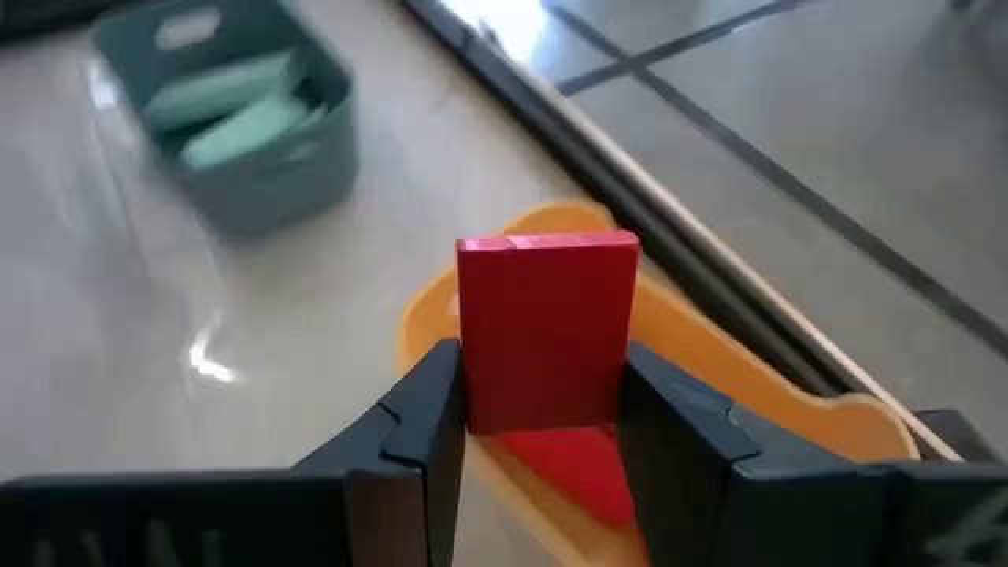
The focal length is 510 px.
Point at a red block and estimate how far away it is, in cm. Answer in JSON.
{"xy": [544, 282], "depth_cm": 8.6}
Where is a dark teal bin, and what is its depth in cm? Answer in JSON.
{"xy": [277, 183], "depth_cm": 24.1}
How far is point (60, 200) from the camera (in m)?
0.281
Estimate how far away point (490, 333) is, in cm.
8.8
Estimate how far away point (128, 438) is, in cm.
20.8
